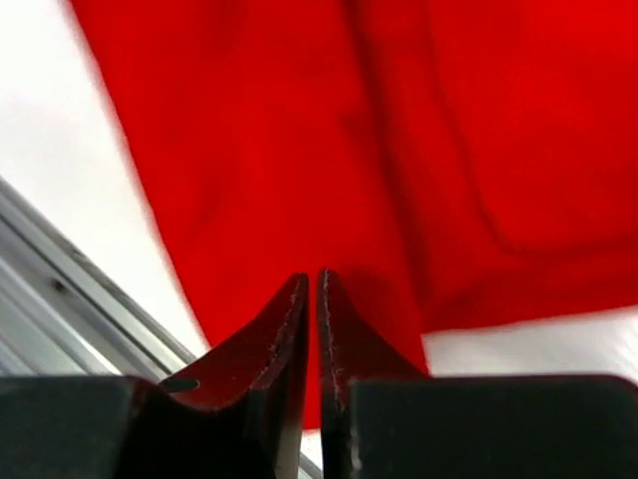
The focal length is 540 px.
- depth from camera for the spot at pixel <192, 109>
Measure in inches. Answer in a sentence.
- The distance from the camera to the spot at pixel <192, 109> is 7.6 in.
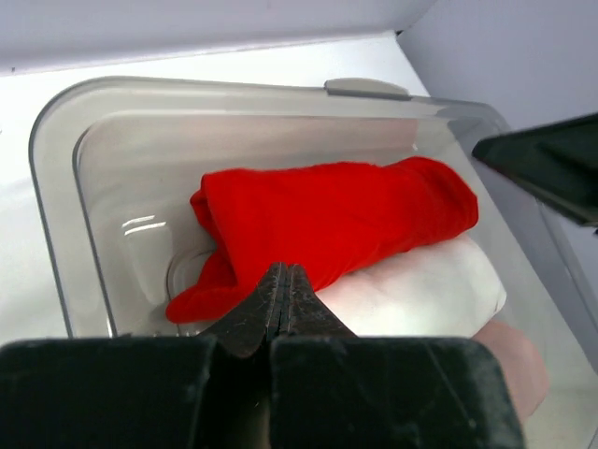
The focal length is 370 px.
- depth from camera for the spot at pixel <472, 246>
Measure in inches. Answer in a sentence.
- The distance from the camera to the spot at pixel <472, 246> is 13.5 in.
